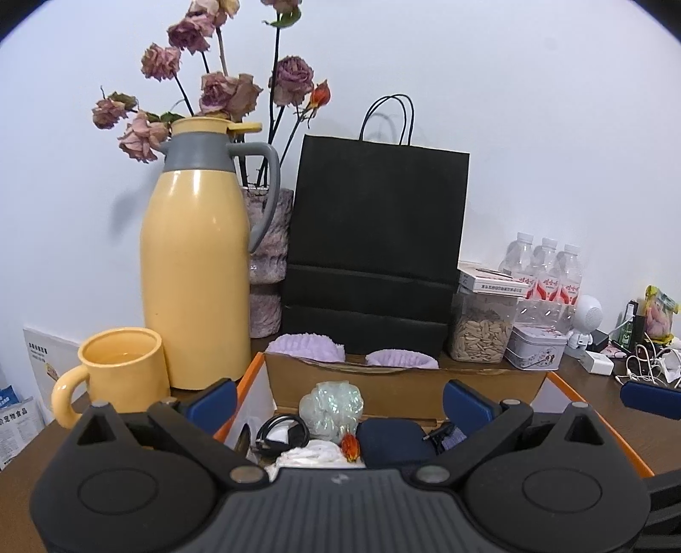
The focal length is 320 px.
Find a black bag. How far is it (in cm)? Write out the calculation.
Pixel: (377, 221)
Edge pixels: (292, 213), (461, 234)
Size in pixels = √((461 − 292)² + (234 − 213)²) = 170 px
Physical size ≈ 25.0 cm
Distance from the camera = focal length × physical size / size in pixels = 320 × 25.0 / 170 = 47.1 cm
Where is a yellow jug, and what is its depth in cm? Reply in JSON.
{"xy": [197, 240], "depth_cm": 29.8}
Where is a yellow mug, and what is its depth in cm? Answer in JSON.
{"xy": [124, 371], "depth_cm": 23.2}
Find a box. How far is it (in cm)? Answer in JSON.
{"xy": [535, 348], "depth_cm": 45.9}
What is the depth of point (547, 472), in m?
0.052
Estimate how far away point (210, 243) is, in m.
0.307
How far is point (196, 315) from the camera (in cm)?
31.7
